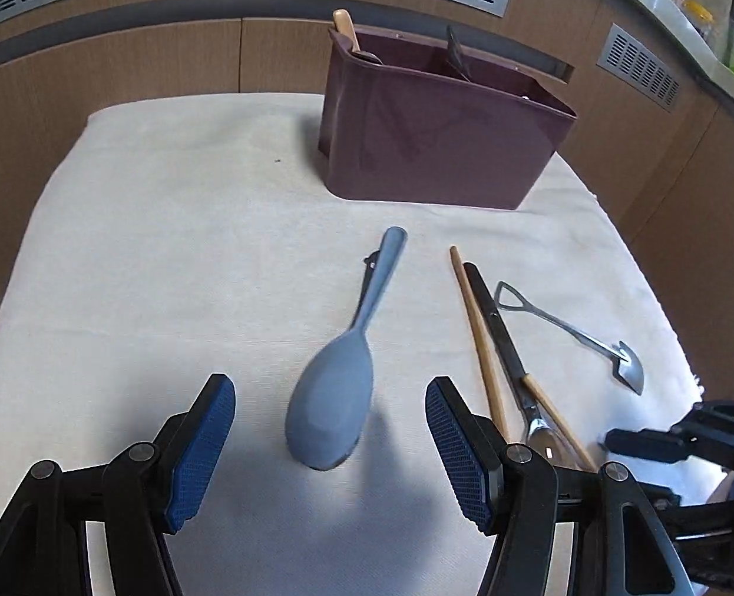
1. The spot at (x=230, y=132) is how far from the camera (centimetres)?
Maybe 27.6 centimetres.
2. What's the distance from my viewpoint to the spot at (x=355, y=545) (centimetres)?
12.9 centimetres from the camera.
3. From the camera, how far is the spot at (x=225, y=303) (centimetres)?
Close to 18.3 centimetres.
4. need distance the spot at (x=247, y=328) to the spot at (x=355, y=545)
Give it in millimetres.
~118 millimetres
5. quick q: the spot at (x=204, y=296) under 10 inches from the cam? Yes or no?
yes
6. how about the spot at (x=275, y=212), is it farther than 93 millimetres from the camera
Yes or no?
yes
